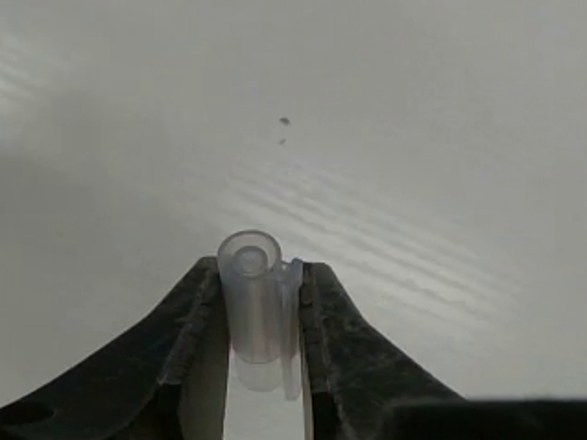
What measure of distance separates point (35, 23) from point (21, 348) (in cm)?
10.3

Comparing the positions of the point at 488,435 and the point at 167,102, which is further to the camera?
the point at 167,102

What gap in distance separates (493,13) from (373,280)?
11.6cm

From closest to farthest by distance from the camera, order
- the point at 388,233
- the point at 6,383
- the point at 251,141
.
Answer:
the point at 6,383 → the point at 251,141 → the point at 388,233

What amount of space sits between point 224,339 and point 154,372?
14mm

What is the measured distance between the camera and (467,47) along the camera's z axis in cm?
28.1

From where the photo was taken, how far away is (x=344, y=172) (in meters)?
0.27

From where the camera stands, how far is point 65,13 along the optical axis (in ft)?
0.75

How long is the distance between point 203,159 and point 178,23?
0.153 feet

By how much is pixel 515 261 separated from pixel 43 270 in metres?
0.18

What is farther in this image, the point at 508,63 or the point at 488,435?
the point at 508,63

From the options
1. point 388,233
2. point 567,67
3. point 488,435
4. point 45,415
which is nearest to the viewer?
point 488,435

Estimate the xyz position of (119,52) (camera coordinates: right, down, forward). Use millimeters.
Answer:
(-57, -55, 235)

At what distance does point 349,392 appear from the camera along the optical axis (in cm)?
8.1

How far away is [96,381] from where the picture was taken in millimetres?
85

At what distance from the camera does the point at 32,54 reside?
0.23m

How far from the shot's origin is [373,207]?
27.2 cm

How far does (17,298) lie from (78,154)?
5.0cm

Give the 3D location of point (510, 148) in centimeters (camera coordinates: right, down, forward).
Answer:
(8.8, -2.9, 29.1)

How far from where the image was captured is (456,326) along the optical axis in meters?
0.29

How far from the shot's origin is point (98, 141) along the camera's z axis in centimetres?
23.5

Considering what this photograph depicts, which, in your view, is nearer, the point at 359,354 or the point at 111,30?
the point at 359,354

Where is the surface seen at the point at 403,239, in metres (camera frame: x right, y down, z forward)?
(0.042, 0.007, 0.278)
